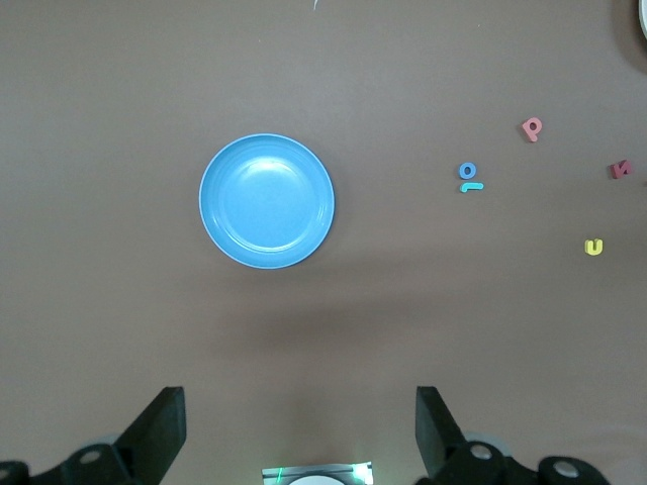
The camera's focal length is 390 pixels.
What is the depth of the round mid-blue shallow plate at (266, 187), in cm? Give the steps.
Real size ≈ 19.7 cm
Edge pixels: (266, 133), (266, 268)
Size in pixels = 268 - 133 = 135 px
Distance from the camera = focal length * real size / size in pixels = 390 * 19.7 / 135 = 56.9 cm
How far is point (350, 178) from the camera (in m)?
0.59
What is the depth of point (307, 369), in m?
0.65
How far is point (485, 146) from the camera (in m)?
0.58
